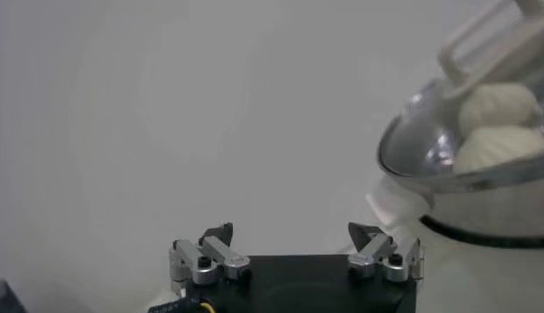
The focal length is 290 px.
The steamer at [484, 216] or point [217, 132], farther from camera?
point [217, 132]
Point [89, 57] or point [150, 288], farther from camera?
point [150, 288]
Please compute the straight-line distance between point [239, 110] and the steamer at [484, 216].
17.9 inches
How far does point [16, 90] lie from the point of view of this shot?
23.2 inches
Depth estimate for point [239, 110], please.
22.9 inches
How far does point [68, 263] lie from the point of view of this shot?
26.0 inches
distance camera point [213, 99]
22.8 inches
